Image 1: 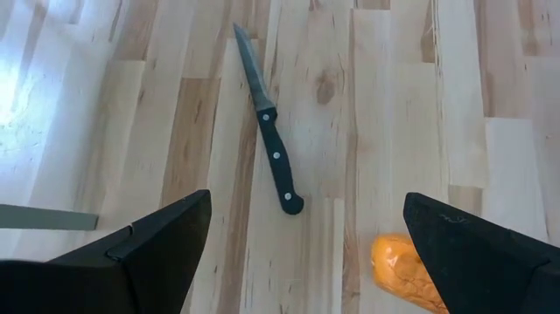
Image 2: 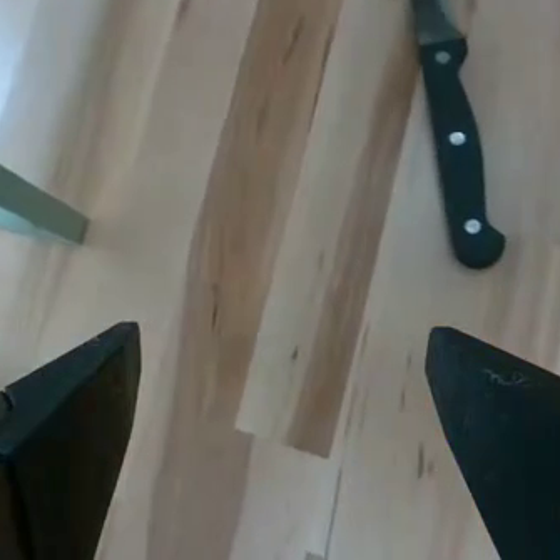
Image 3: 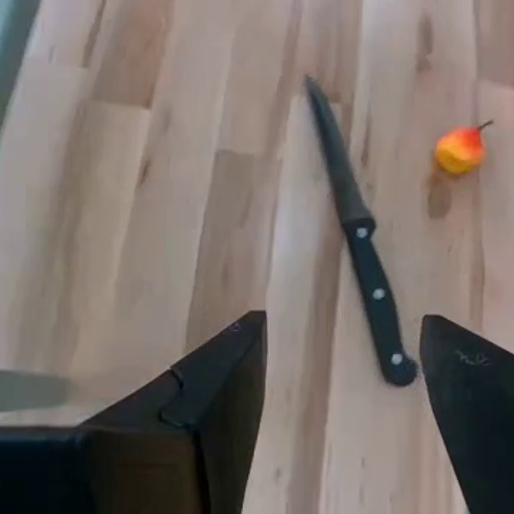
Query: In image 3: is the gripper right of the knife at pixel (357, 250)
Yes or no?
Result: No.
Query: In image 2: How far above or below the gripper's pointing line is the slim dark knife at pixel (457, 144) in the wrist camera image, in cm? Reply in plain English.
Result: Nudge it 2.4 cm up.
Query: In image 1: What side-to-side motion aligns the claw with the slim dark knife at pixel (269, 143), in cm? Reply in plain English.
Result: Roughly 2.3 cm to the left for the slim dark knife at pixel (269, 143).
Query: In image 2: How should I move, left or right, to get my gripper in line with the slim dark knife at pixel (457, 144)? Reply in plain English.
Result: Right, I think.
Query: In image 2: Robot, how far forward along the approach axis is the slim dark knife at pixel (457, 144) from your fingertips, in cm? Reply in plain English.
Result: I'd say 14.0 cm.
